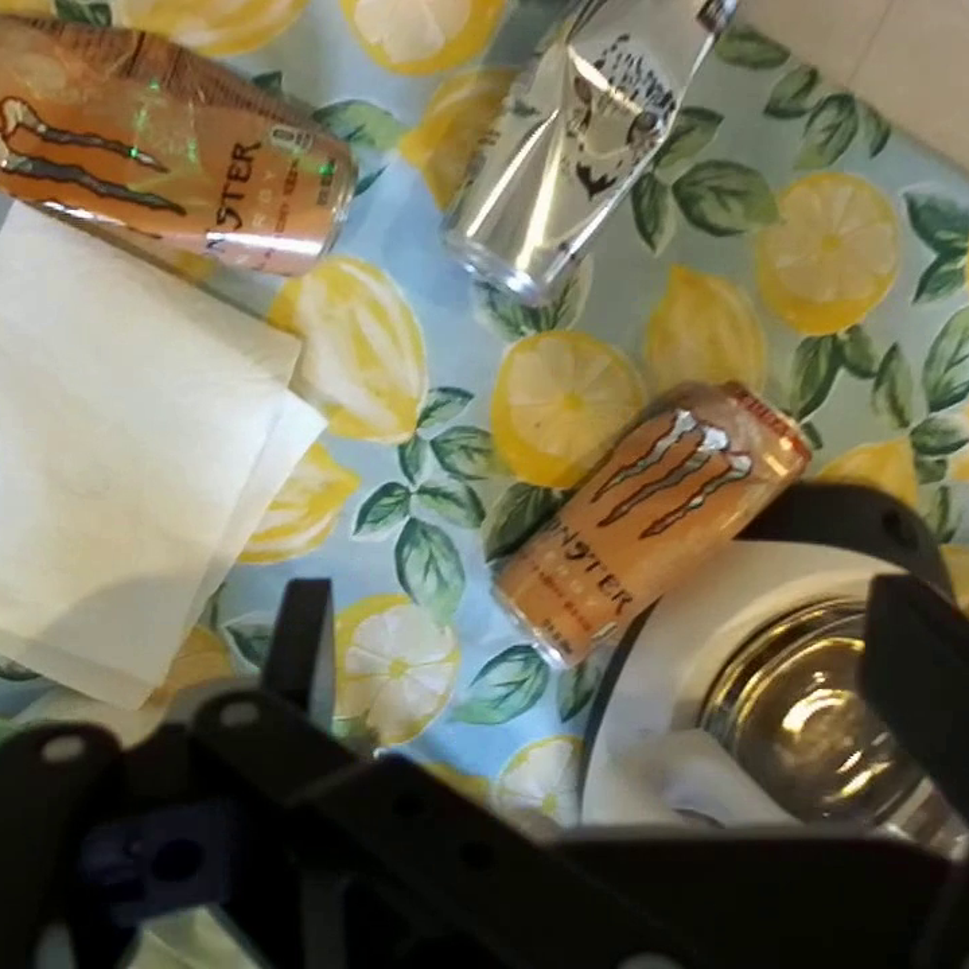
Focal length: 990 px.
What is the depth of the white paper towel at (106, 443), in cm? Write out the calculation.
True span: about 18.7 cm
Opposite edges: (8, 654), (183, 282)
Span in pixels = sqrt((183 - 8)^2 + (654 - 282)^2) = 411 px
Depth = focal length * true span / span in pixels = 990 * 18.7 / 411 = 45.0 cm
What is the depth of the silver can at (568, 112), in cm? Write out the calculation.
True span: about 6.2 cm
Opposite edges: (518, 77), (646, 167)
Span in pixels = sqrt((646 - 518)^2 + (167 - 77)^2) = 156 px
Depth = focal length * true span / span in pixels = 990 * 6.2 / 156 = 39.3 cm
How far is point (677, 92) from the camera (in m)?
0.39
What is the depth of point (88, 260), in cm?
41.1
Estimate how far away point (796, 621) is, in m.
0.47
